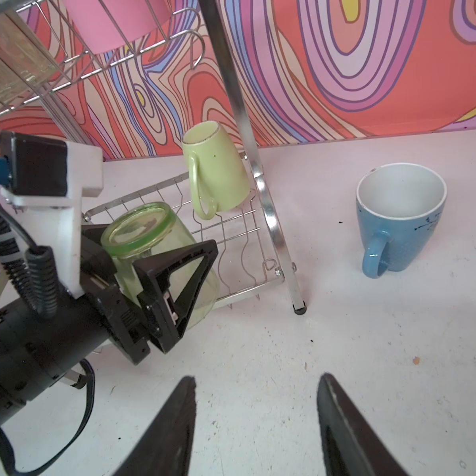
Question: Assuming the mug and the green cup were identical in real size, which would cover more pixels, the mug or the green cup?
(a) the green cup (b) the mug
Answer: (a) the green cup

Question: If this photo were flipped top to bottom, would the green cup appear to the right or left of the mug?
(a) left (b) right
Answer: (a) left

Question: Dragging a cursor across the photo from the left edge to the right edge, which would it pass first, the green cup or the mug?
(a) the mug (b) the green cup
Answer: (b) the green cup

